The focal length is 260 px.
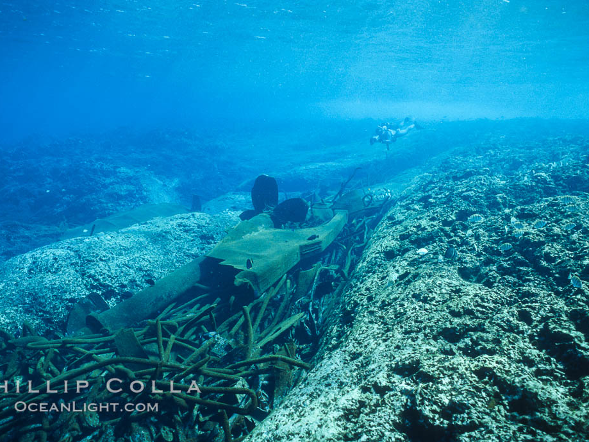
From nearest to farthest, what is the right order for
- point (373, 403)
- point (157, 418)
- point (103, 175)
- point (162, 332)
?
point (373, 403) → point (157, 418) → point (162, 332) → point (103, 175)

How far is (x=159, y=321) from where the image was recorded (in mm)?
3371

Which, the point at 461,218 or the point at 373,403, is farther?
the point at 461,218

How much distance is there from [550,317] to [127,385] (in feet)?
13.0

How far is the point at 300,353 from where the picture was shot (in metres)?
3.12

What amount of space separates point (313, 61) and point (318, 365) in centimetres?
5689

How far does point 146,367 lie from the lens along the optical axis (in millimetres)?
3016

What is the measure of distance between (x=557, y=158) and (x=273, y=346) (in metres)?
13.8

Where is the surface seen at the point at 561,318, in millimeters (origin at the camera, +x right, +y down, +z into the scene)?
(2046, 754, 2106)

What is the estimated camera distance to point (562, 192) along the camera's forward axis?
5.61 metres

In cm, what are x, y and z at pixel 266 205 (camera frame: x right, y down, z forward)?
(-83, -43, 735)

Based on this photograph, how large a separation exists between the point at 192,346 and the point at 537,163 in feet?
43.9

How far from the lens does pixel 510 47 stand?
32538mm

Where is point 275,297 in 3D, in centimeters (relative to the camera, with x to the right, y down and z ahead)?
(-34, 131, 442)

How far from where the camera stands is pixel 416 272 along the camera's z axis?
10.8 feet

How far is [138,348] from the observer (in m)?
3.12

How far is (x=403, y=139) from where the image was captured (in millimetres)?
21671

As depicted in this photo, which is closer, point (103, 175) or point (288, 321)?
point (288, 321)

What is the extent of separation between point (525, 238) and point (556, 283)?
1.02 meters

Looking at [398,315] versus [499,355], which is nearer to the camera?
[499,355]

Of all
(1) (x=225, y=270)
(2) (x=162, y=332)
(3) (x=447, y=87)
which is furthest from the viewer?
(3) (x=447, y=87)

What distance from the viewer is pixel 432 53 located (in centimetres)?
3759

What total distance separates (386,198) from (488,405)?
7024mm
